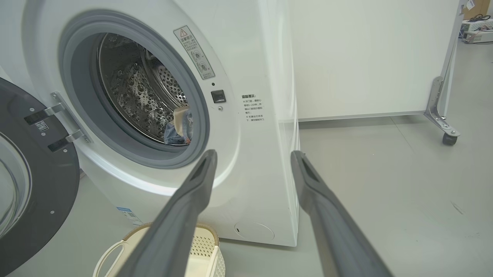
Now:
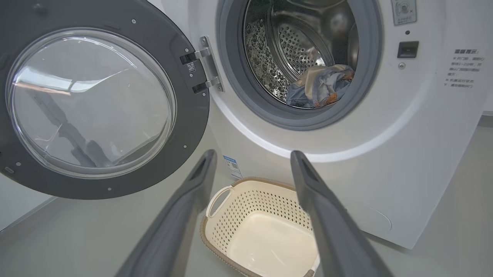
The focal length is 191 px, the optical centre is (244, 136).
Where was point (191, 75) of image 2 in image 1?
[43, 134]
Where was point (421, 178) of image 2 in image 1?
[269, 190]
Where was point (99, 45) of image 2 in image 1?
out of view
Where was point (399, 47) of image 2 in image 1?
[212, 95]
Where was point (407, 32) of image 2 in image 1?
[213, 84]
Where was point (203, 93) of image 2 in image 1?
[64, 149]
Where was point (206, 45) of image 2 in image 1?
[59, 100]
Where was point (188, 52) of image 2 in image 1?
[35, 111]
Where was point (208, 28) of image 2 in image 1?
[56, 83]
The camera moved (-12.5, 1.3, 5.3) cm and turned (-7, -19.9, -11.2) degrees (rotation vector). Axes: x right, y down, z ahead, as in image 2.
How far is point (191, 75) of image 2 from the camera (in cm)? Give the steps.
Match in image 1: (43, 134)
Lens distortion: too large to triangulate
Estimated depth ~ 41.7 cm
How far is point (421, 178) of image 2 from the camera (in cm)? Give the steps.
Match in image 1: (269, 190)
Lens distortion: too large to triangulate
Estimated depth ~ 28.9 cm
